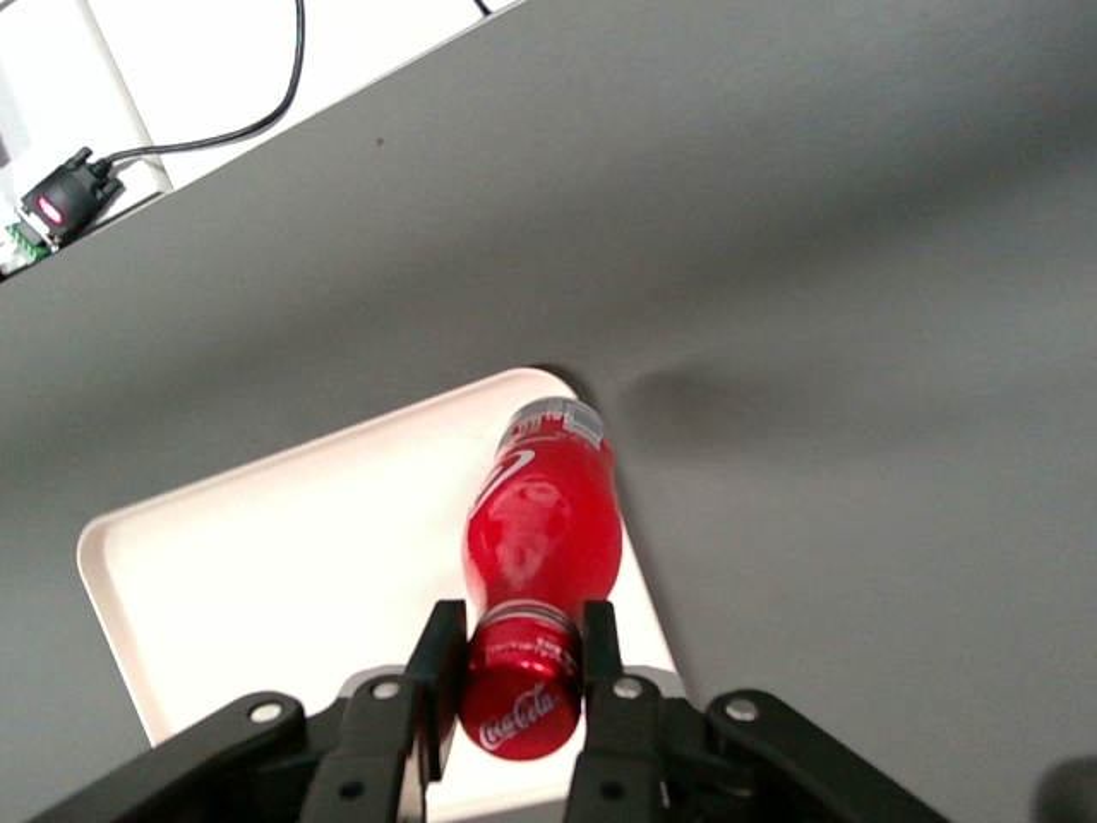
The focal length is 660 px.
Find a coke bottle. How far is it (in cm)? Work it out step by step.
Location: (540, 532)
Edges: (466, 578), (615, 580)
Apparent size = √((615 - 466)² + (580 - 578)²) = 149 px
Actual size ≈ 4.2 cm
Depth = focal length · actual size / apparent size = 660 · 4.2 / 149 = 18.6 cm
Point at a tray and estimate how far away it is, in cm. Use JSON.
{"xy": [259, 583], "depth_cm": 44.0}
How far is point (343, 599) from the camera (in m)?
0.430
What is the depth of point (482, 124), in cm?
37.6
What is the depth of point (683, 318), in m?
0.371
